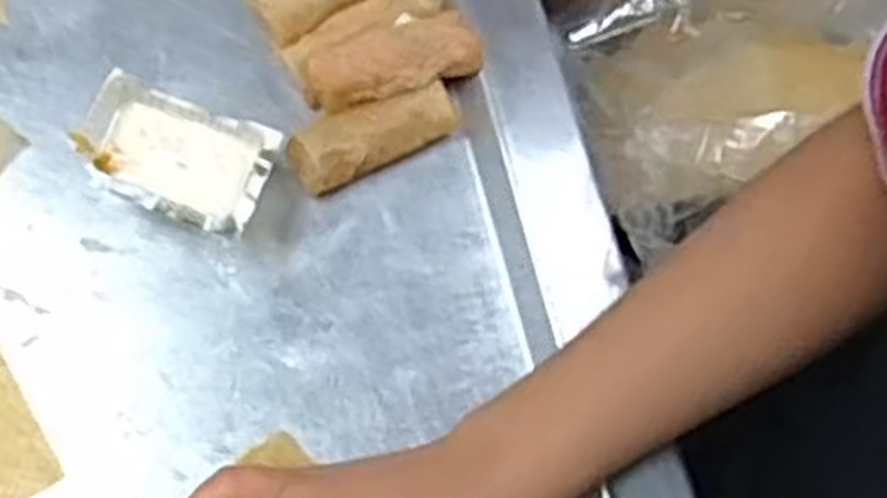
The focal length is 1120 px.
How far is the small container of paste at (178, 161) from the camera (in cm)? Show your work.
Opposite edges: (69, 133), (257, 205)
Physical size: about 8.7 cm
Size in pixels = sqrt((257 - 69)^2 + (205 - 133)^2) = 201 px
Distance = focal length * physical size / size in pixels = 1120 * 8.7 / 201 = 48.5 cm
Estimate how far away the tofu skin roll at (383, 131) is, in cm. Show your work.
Opposite edges: (292, 168), (449, 95)
Physical size: about 7.7 cm
Size in pixels = sqrt((449 - 292)^2 + (168 - 95)^2) = 173 px
Distance = focal length * physical size / size in pixels = 1120 * 7.7 / 173 = 49.8 cm
